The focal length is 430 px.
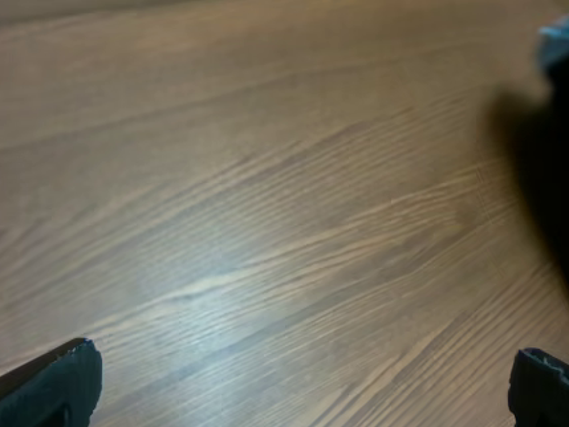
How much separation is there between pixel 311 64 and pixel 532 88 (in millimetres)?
410

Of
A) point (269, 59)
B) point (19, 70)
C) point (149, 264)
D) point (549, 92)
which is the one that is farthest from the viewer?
point (549, 92)

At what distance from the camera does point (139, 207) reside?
0.469 m

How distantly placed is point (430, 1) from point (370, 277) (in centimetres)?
53.7

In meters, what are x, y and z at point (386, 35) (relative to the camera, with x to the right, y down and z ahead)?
(0.165, -0.287, 0.681)

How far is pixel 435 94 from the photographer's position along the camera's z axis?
65.5 cm

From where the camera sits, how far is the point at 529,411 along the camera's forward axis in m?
0.085

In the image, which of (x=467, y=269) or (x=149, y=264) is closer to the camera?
(x=149, y=264)

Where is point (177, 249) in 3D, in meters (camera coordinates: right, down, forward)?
(-0.112, 0.038, 0.461)

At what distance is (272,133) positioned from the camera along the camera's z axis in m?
0.550

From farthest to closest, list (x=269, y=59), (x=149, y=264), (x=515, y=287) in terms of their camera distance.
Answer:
(x=269, y=59), (x=515, y=287), (x=149, y=264)

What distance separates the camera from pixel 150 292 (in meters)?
0.437

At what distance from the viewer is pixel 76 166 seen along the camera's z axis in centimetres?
47.0

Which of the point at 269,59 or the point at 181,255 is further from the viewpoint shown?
the point at 269,59

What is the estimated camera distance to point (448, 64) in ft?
2.268

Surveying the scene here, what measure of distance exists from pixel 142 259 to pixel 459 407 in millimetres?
379

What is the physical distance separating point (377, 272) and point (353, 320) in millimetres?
66

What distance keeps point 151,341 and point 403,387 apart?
0.878 feet

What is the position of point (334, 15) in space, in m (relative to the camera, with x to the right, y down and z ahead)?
(0.079, -0.311, 0.669)

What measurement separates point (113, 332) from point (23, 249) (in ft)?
0.388

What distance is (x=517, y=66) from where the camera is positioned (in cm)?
73.7

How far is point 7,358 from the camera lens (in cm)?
38.6

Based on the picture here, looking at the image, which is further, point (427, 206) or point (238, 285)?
point (427, 206)
